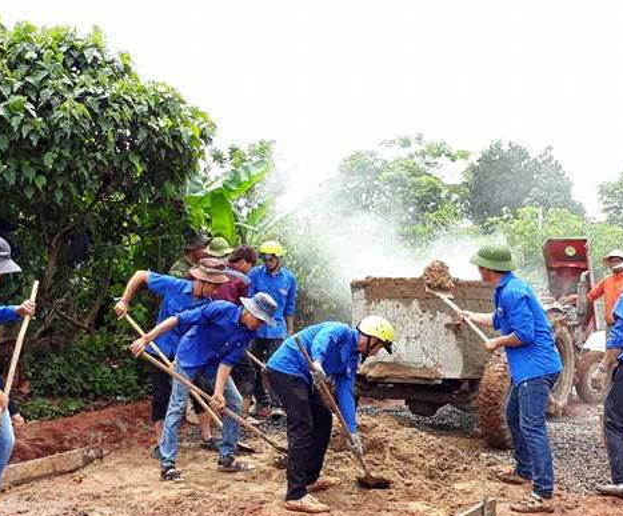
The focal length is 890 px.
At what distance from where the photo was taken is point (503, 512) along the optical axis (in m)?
5.97

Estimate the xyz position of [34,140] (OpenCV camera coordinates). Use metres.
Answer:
(-2.33, -0.99, 7.40)

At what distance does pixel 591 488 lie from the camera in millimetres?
6891

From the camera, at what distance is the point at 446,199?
2384cm

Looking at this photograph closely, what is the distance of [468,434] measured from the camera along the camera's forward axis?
854 cm

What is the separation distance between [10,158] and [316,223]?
6.18 m

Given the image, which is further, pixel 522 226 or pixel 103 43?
pixel 522 226

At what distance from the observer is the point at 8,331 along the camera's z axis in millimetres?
8628

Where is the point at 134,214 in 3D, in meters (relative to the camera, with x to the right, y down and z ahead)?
(-1.85, -0.46, 9.23)

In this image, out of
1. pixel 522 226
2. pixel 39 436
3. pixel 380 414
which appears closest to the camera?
pixel 39 436

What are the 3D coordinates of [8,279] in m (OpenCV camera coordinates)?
(-2.79, 0.20, 8.10)

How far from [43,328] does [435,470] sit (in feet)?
13.3

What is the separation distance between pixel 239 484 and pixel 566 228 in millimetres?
18547

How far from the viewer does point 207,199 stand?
9.99 metres

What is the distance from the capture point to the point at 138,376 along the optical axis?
9457 mm

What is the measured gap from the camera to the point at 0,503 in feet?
19.6

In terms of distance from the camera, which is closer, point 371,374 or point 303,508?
point 303,508

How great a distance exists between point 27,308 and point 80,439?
2715 millimetres

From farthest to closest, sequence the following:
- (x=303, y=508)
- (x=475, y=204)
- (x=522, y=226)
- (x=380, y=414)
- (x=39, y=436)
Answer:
(x=475, y=204)
(x=522, y=226)
(x=380, y=414)
(x=39, y=436)
(x=303, y=508)

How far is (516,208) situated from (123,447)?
24002 millimetres

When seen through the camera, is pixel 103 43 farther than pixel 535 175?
No

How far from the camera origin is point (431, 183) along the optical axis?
2246cm

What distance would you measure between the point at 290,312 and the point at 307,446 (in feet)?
10.8
